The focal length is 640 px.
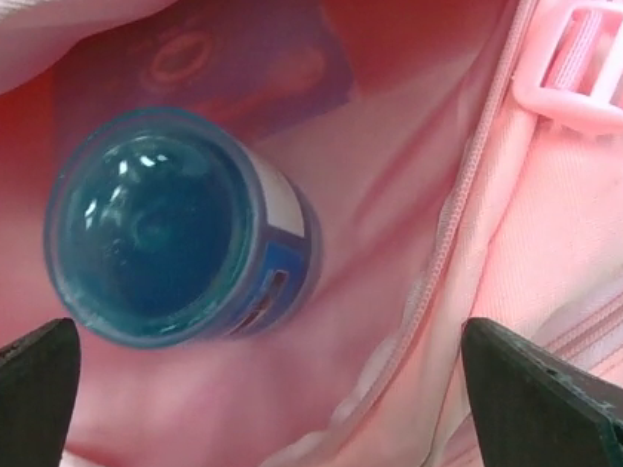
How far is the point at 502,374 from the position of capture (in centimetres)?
12.6

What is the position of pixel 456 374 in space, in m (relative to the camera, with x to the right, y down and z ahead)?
(0.035, 0.035, 0.159)

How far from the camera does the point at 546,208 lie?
177 millimetres

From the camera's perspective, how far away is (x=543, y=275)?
172 millimetres

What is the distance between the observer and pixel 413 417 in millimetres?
159

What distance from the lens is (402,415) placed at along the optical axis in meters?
0.160

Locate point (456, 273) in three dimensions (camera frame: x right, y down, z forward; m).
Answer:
(0.035, 0.010, 0.158)

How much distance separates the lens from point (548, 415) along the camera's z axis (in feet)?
0.341

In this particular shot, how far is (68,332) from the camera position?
0.451 feet

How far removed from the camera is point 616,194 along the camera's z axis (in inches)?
7.23

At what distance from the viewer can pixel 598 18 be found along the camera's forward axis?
0.580 feet

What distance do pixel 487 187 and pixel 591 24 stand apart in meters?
0.057

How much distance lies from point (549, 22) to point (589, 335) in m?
0.087

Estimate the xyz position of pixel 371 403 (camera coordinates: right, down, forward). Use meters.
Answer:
(0.015, 0.043, 0.162)
